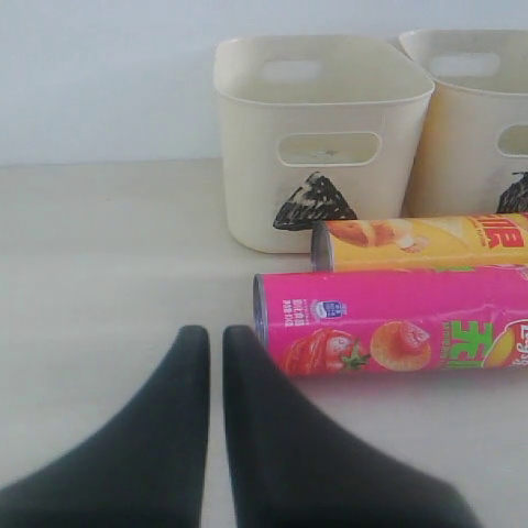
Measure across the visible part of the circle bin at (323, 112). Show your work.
Actual size ≈ 15.9 cm
Edges: (222, 145), (417, 142)
Size in the image = √((417 − 222)² + (145 − 142)²) = 195 px
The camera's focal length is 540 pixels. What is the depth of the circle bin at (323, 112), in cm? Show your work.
Distance from the camera = focal length × actual size ÷ size in the image = 540 × 15.9 ÷ 195 = 44.0 cm
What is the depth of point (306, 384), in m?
0.370
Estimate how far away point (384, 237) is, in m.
0.399
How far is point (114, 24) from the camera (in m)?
0.614
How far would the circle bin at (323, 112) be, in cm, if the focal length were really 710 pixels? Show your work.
Distance from the camera = focal length × actual size ÷ size in the image = 710 × 15.9 ÷ 195 = 57.9 cm
